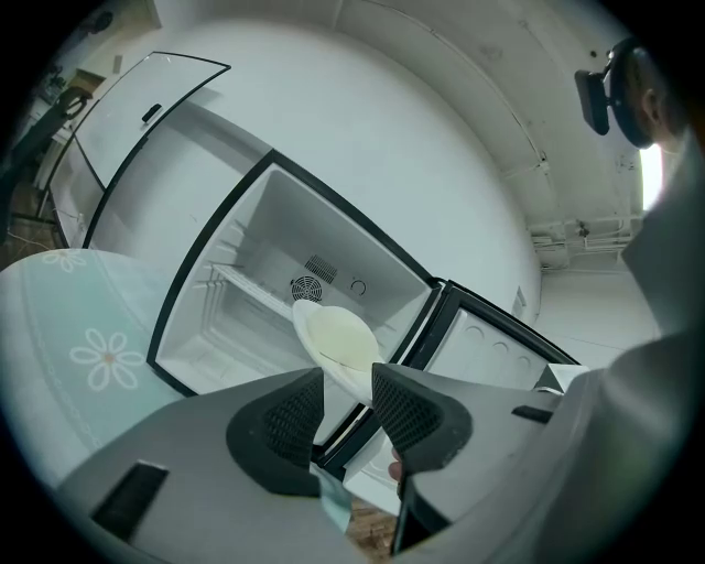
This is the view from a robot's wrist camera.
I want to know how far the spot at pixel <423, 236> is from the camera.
0.863 meters
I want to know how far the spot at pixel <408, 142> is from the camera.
0.809 meters
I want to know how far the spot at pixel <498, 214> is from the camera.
1.126 meters
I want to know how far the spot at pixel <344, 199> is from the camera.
0.266 meters
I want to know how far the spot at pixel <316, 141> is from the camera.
0.654 meters
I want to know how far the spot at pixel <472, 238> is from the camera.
1.001 meters
